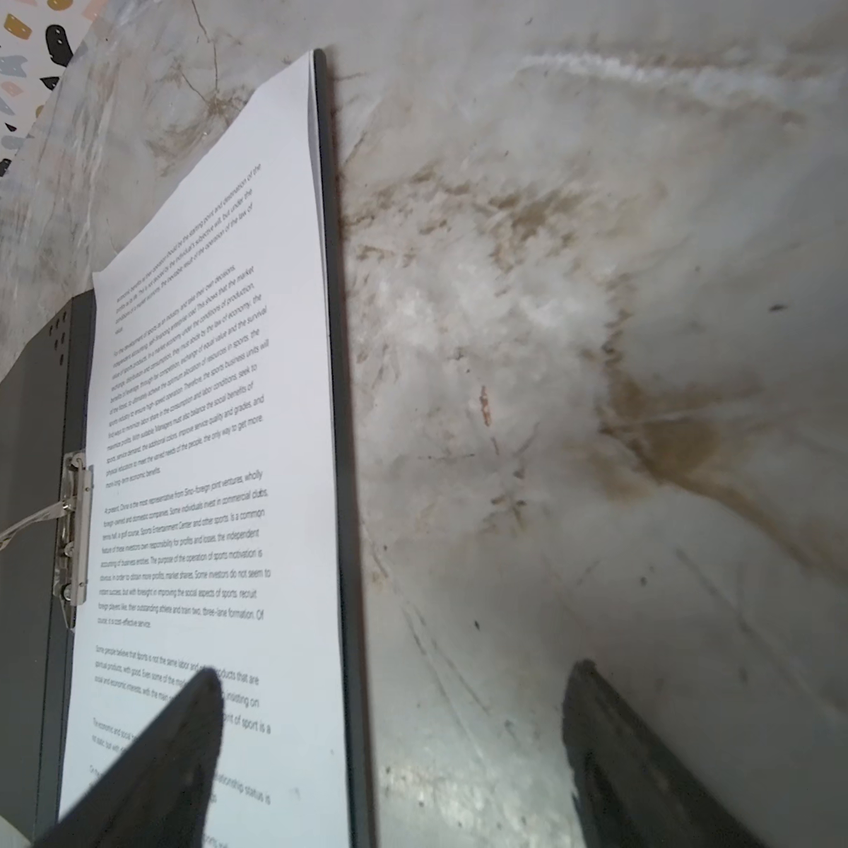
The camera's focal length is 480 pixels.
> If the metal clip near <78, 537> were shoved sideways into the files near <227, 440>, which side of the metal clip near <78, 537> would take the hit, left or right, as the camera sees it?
Right
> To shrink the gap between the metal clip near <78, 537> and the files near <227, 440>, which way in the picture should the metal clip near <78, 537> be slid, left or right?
Right
